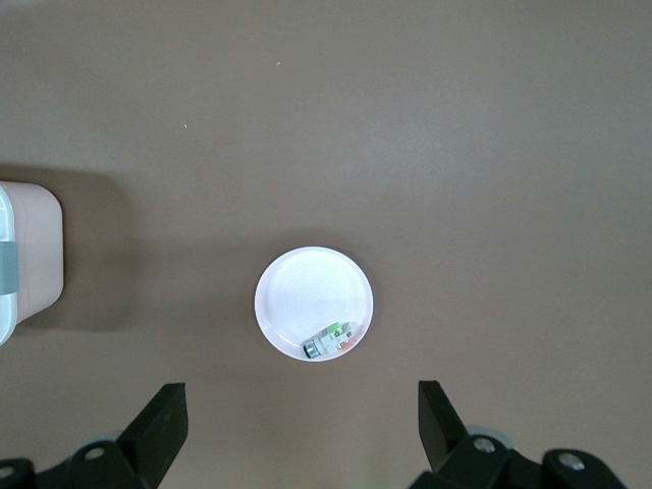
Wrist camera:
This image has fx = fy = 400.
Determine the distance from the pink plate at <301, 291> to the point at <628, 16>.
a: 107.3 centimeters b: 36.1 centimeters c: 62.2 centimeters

c

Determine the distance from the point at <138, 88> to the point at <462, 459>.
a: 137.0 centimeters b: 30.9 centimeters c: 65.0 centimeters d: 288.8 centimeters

c

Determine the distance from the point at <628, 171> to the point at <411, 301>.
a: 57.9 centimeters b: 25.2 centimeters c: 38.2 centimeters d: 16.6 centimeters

c

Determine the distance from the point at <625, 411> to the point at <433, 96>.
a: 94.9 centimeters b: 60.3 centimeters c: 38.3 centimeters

b

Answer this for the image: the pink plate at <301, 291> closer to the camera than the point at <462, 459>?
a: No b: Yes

a

